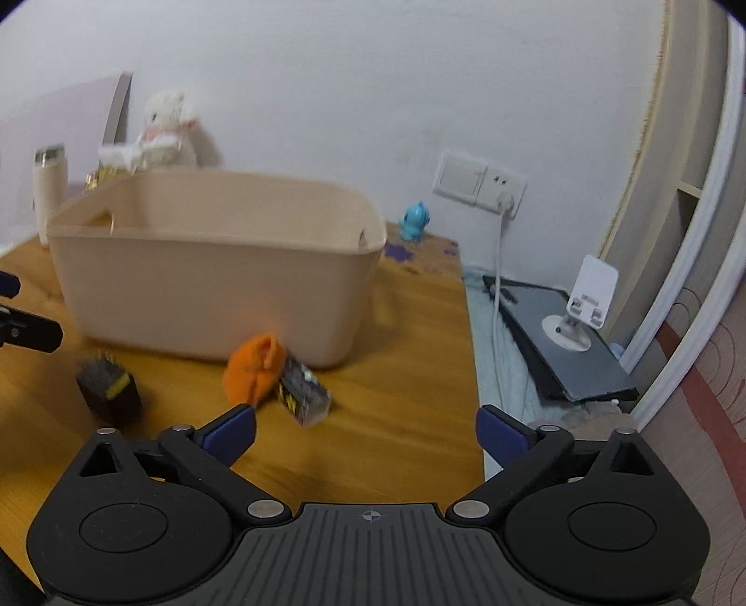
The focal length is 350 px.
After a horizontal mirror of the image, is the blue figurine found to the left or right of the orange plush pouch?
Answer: left
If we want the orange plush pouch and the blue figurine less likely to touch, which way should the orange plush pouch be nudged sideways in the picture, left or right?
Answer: left
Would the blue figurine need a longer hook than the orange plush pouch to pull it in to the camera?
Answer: yes
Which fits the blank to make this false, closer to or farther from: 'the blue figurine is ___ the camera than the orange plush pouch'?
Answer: closer to
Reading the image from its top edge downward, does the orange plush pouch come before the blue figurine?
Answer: no
